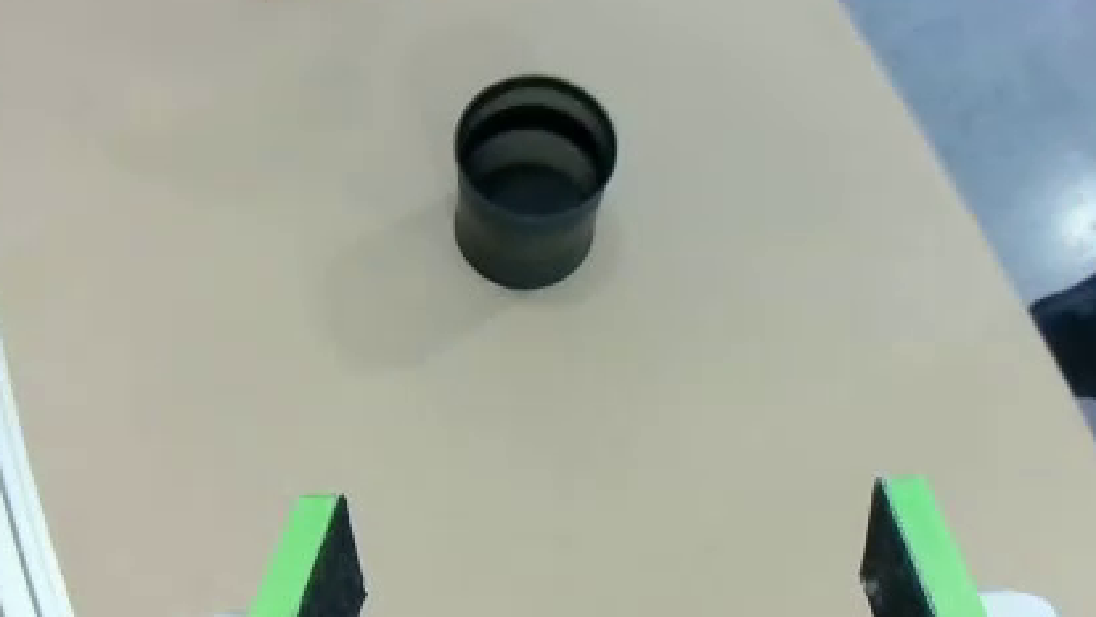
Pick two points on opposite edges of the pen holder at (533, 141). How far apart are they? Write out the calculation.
True size ≈ 11.9 cm
Opposite edges: (536, 75), (536, 287)
Apparent size = 287 - 75 = 212 px
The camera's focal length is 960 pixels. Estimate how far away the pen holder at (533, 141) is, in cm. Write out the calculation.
Distance = focal length · true size / apparent size = 960 · 11.9 / 212 = 53.9 cm
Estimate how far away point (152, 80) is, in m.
0.58
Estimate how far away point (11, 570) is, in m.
0.56
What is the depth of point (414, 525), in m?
0.49
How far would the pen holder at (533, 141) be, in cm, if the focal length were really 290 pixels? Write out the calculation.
Distance = focal length · true size / apparent size = 290 · 11.9 / 212 = 16.3 cm
